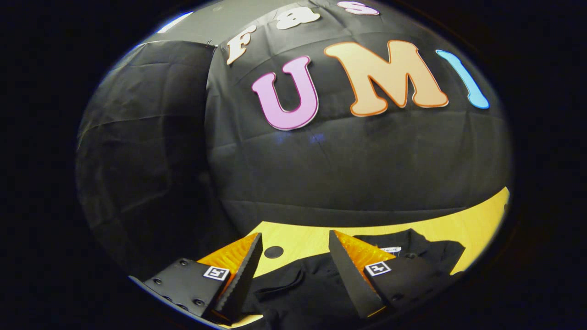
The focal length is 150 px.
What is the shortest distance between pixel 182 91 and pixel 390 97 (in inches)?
38.38

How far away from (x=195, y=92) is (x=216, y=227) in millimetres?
944

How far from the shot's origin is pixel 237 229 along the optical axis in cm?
93.2

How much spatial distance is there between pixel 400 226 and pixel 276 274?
33.5 cm

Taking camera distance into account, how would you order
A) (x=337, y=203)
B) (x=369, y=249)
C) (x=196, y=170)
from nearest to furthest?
(x=369, y=249) → (x=337, y=203) → (x=196, y=170)

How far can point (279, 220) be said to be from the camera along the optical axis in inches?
27.86

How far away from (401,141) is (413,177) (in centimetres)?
13.6

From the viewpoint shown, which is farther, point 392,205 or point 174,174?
point 174,174

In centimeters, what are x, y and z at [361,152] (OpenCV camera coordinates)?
(22.1, -9.6, 43.2)

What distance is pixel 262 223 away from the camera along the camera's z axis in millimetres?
490

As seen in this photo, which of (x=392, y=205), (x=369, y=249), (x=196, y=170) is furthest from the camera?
(x=196, y=170)

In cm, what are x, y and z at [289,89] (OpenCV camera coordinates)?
(-0.5, -37.8, 46.6)

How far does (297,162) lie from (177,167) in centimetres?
60.5

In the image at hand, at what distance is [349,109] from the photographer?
15.75 inches

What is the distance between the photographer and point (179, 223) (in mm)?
590

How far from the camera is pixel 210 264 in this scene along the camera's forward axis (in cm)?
7.4

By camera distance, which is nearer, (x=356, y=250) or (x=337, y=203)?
(x=356, y=250)

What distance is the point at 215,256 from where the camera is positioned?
0.09 m

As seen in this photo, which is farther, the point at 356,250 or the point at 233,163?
the point at 233,163

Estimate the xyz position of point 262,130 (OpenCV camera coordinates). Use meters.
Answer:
(-0.119, -0.229, 0.587)

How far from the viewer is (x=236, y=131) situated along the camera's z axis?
25.87 inches

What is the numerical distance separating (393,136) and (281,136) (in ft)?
1.29

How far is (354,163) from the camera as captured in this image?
0.46 metres
